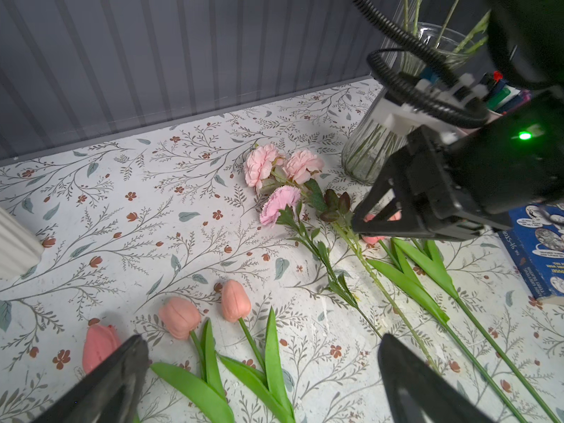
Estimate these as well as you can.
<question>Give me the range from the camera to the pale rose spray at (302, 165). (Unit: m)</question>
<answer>~0.381 m</answer>
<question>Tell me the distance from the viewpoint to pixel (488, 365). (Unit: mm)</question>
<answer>~310 mm</answer>
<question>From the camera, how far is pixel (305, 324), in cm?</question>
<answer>~29.6 cm</answer>
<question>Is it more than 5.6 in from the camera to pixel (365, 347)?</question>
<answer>yes</answer>
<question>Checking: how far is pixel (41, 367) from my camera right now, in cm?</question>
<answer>~22.1 cm</answer>
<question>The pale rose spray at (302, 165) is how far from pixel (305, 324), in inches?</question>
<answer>~8.5 in</answer>
